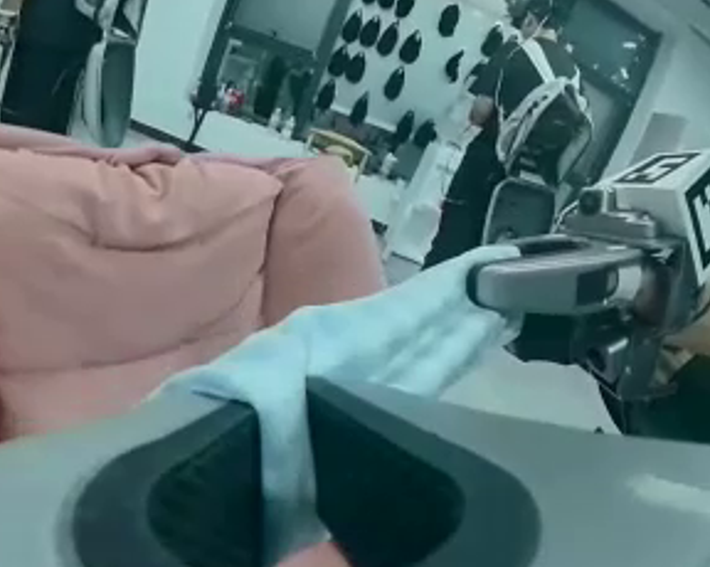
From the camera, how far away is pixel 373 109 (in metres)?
2.760

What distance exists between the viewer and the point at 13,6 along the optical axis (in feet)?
2.125

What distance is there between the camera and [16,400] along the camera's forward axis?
0.281 meters

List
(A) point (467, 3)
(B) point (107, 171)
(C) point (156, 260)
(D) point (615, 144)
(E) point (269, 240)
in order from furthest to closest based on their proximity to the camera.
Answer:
1. (D) point (615, 144)
2. (A) point (467, 3)
3. (E) point (269, 240)
4. (C) point (156, 260)
5. (B) point (107, 171)

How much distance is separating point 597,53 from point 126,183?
3.622 metres

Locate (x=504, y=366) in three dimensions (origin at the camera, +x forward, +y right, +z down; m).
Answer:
(2.091, 0.822, 0.470)

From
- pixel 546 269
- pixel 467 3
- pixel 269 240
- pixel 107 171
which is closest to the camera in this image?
pixel 546 269

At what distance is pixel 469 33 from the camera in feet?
8.092

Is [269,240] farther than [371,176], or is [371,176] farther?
[371,176]

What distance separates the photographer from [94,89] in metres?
0.960

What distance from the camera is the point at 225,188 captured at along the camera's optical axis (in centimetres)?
42.2

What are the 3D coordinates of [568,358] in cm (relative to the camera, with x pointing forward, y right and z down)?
(25.5, 14.7, 5.6)

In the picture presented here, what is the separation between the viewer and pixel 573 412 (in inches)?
75.90

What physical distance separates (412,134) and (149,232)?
2.835 metres

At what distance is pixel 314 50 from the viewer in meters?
2.482

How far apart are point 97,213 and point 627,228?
429 millimetres

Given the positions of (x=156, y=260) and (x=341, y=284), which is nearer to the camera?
(x=156, y=260)

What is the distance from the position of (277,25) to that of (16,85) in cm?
212.6

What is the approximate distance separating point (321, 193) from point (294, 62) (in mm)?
2579

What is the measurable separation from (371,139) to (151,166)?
9.033 feet

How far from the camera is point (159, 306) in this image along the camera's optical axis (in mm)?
401

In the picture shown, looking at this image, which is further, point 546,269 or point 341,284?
point 341,284

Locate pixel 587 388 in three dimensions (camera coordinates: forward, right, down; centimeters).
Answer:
(220.5, 141.7, 67.9)
